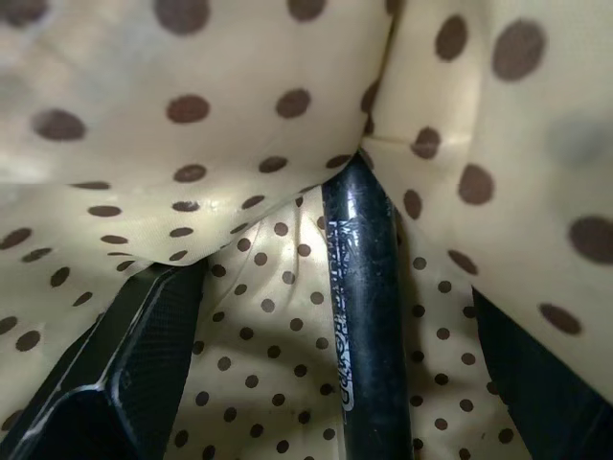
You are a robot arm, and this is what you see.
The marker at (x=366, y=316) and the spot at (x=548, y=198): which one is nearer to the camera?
spot at (x=548, y=198)
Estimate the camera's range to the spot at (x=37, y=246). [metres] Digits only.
0.072
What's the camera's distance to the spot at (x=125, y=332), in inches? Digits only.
2.5
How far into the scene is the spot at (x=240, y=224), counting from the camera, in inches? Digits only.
3.0
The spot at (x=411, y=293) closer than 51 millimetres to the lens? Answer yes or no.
no
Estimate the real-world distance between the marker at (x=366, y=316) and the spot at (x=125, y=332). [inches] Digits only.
1.9
